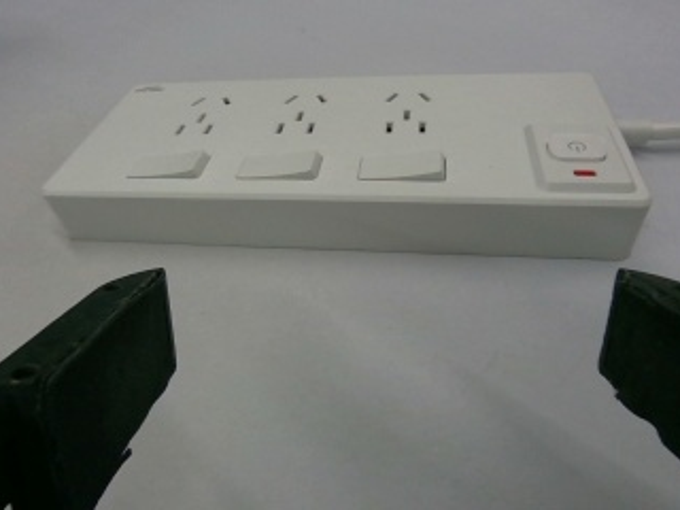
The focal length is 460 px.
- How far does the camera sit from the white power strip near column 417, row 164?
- roughly 15.7 cm
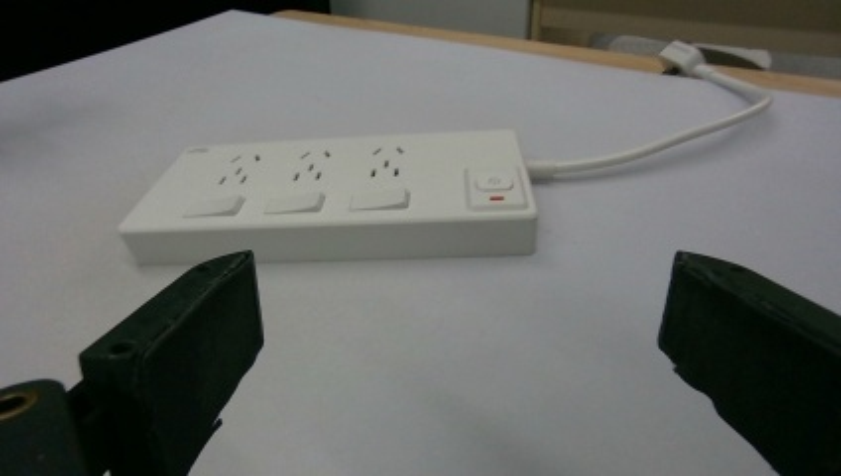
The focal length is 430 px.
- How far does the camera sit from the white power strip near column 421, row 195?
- roughly 21.8 cm
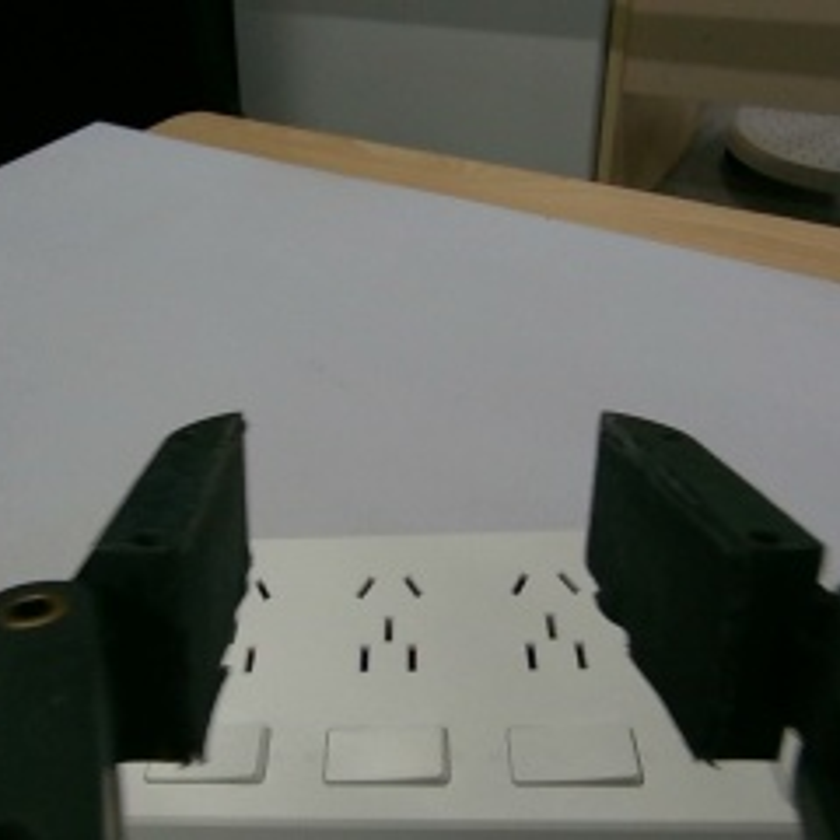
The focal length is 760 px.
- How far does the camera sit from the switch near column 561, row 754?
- roughly 17.7 cm
